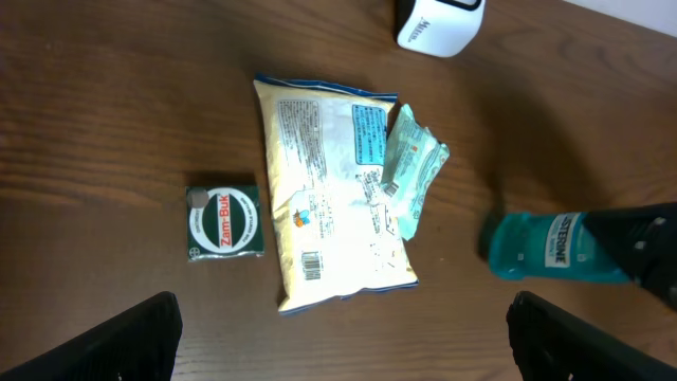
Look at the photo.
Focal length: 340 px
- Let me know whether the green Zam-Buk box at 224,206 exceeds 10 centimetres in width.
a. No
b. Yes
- a. No
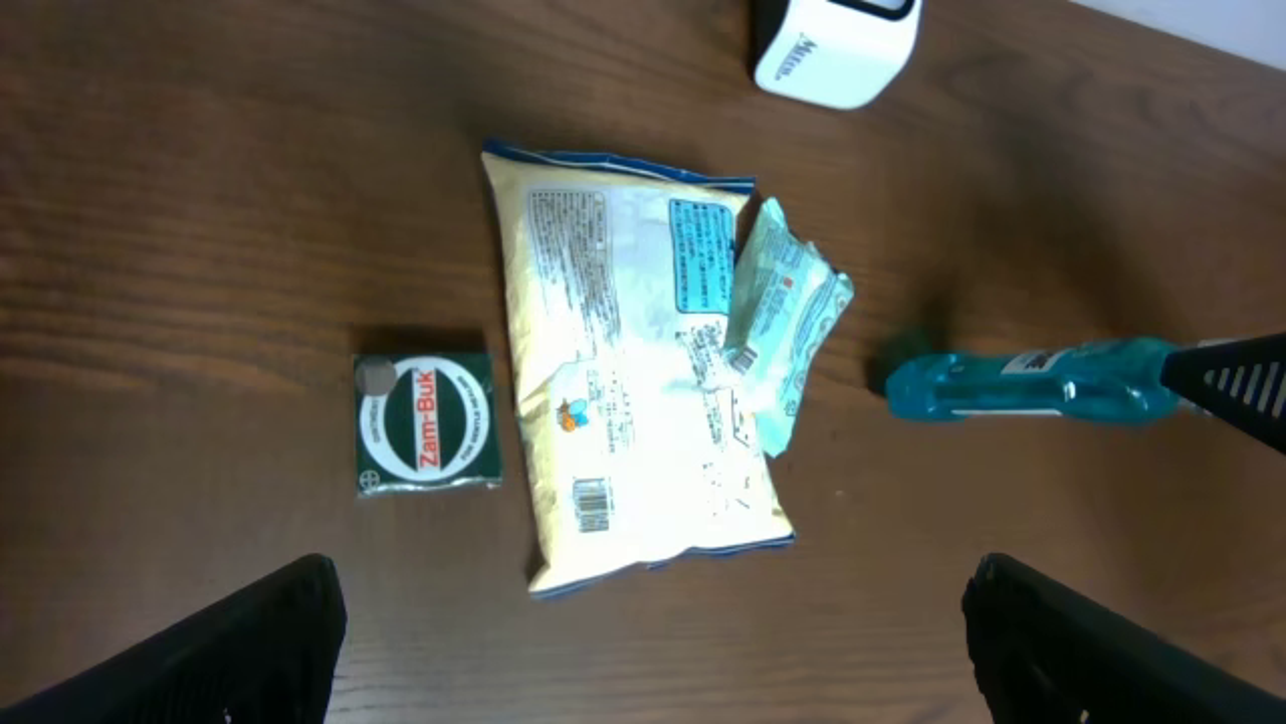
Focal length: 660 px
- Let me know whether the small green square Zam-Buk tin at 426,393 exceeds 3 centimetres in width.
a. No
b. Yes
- b. Yes
